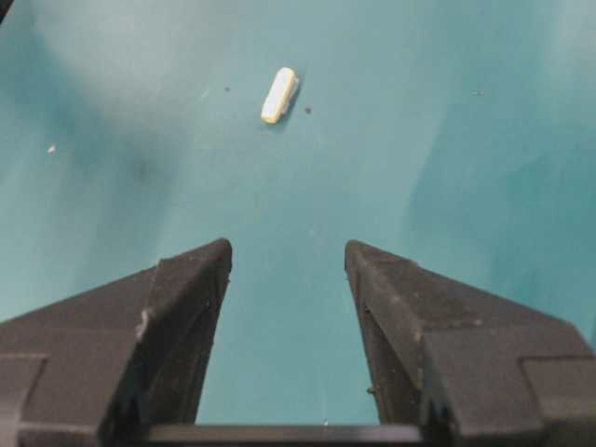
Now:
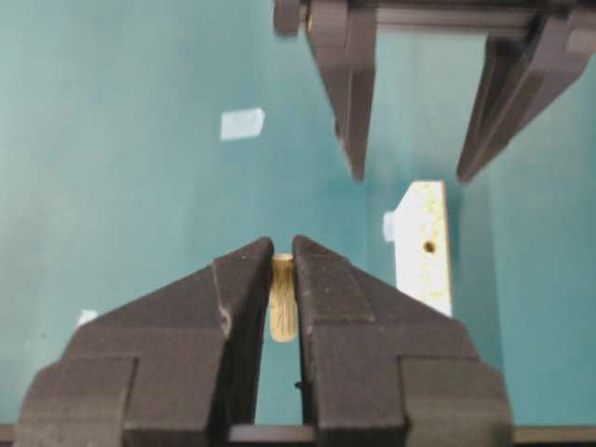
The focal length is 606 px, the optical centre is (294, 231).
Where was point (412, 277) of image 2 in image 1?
out of view
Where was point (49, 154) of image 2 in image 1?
out of view
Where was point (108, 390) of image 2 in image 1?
on the gripper
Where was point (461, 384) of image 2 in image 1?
on the gripper
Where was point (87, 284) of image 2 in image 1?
[274, 16]
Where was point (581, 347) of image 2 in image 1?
out of view
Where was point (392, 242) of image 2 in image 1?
out of view
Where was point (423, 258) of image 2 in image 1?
out of view
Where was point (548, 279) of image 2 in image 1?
out of view
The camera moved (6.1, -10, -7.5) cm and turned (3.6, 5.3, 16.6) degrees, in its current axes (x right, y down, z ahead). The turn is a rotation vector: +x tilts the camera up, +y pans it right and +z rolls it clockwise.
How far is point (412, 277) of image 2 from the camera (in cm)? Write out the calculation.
Same point in image 1: out of view, so can't triangulate
Depth ≈ 31.2 cm
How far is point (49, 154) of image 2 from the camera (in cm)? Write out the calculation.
Same point in image 1: out of view, so can't triangulate
Depth ≈ 37.3 cm
